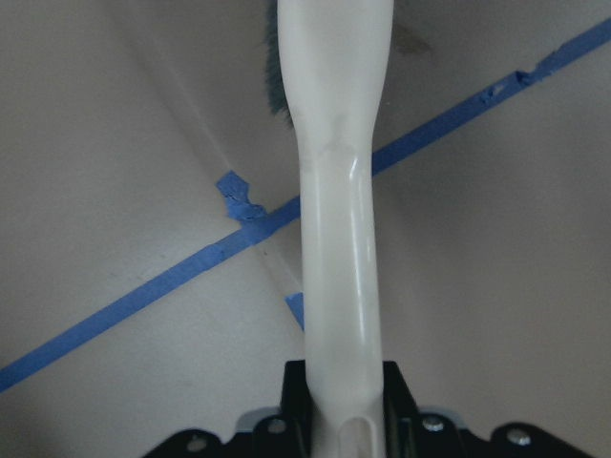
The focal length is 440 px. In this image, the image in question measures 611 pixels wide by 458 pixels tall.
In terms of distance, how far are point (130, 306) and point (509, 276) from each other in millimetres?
199

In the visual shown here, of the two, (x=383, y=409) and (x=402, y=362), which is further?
(x=402, y=362)

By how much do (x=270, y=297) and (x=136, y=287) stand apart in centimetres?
6.7

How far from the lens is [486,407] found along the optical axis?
0.248 m

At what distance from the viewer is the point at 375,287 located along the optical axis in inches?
5.54

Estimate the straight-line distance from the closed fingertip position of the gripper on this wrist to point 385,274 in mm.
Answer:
85

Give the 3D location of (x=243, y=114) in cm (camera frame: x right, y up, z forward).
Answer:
(-3.1, 5.5, 21.5)

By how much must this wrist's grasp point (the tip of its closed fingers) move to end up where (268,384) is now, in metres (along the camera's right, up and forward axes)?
(-0.032, -0.024, 0.074)

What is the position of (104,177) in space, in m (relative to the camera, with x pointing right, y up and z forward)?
(-0.097, 0.025, 0.213)

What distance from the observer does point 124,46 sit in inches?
8.08

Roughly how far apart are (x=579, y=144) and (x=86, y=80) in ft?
0.818

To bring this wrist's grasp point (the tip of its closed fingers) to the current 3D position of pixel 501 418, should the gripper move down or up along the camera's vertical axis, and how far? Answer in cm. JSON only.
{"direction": "down", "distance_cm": 4.9}

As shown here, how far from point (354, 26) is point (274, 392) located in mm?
181

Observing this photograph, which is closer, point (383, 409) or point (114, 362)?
point (383, 409)

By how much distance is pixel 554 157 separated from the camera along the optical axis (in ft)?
0.766

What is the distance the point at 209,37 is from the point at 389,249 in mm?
136

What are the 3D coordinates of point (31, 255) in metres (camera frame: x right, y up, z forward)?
(-0.134, -0.013, 0.214)

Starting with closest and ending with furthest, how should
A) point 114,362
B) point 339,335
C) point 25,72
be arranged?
point 339,335
point 25,72
point 114,362

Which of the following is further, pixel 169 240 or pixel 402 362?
pixel 402 362

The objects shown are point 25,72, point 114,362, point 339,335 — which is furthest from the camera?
point 114,362

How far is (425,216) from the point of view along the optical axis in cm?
23.1

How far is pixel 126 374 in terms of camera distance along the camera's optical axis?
22.7 centimetres

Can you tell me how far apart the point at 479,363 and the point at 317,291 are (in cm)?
15.1

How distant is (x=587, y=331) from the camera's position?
0.248 meters

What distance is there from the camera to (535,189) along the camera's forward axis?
23.5 centimetres

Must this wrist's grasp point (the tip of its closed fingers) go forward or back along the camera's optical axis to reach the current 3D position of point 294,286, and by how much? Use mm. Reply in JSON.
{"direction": "forward", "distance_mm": 69}

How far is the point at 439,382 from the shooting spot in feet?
0.800
